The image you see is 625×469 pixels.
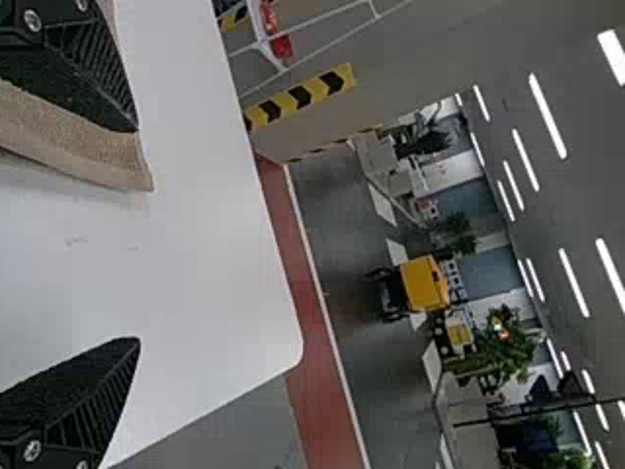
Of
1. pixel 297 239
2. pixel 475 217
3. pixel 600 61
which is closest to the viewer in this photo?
pixel 297 239

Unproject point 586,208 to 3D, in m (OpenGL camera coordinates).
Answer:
(3.664, 0.353, -5.691)

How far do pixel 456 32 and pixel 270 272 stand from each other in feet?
6.66

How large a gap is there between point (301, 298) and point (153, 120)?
8.063ft

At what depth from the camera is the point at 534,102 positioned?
6493 mm

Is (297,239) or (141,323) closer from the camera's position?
(141,323)

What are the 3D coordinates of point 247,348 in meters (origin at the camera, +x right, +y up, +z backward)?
(-0.066, -0.115, -0.425)

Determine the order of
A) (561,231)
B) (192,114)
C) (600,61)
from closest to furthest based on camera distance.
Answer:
1. (192,114)
2. (600,61)
3. (561,231)

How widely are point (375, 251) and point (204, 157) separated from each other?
530.8cm

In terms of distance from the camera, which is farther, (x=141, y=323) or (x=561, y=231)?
(x=561, y=231)

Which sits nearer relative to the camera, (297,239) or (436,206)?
(297,239)

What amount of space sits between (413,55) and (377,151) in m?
5.05

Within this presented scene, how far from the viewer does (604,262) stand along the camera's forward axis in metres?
5.62

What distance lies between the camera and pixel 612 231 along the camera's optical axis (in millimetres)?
5089

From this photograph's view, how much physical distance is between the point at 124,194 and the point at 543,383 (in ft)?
22.14

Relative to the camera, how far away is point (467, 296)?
14006mm

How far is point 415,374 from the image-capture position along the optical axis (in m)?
5.47

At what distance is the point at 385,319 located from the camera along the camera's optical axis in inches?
192.81

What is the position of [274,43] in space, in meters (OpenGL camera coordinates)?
(-0.197, 0.978, -2.163)

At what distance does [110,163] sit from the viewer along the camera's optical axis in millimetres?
313

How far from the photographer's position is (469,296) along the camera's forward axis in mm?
14004

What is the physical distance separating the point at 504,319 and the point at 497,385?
6.574ft

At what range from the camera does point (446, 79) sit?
2532 millimetres
